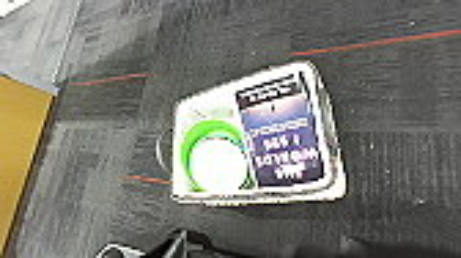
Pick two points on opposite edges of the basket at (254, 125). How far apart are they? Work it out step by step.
Real size ~ 29.9 cm
Edge pixels: (252, 75), (258, 201)
Size in the image = sqrt((258 - 252)**2 + (201 - 75)**2) = 126 px
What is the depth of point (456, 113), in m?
0.512
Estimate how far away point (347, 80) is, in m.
0.644
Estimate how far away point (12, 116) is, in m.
1.235
